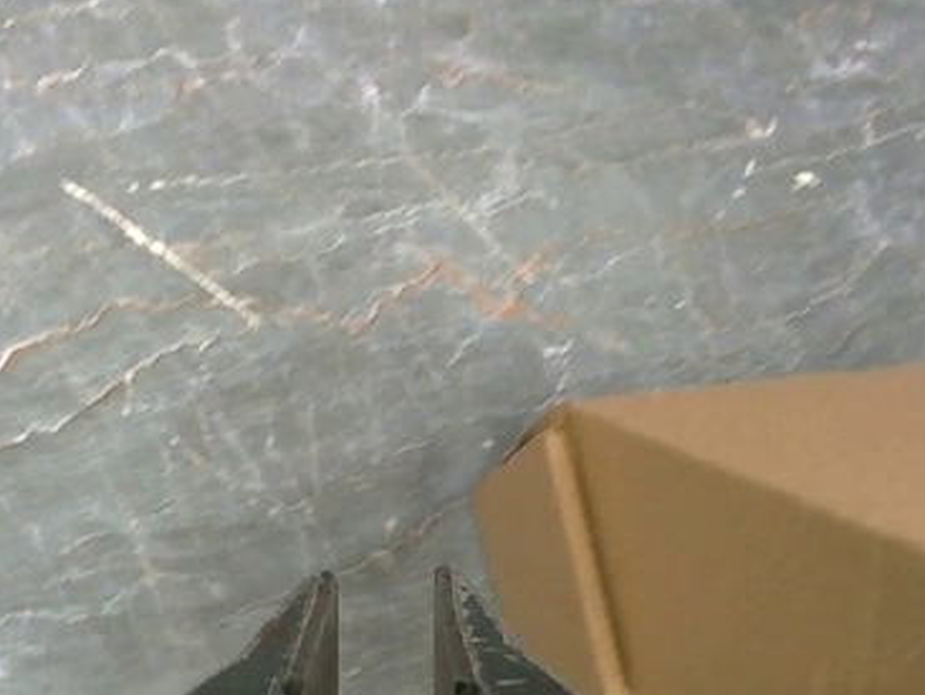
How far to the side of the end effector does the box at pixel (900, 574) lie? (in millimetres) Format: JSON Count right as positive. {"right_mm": 74}
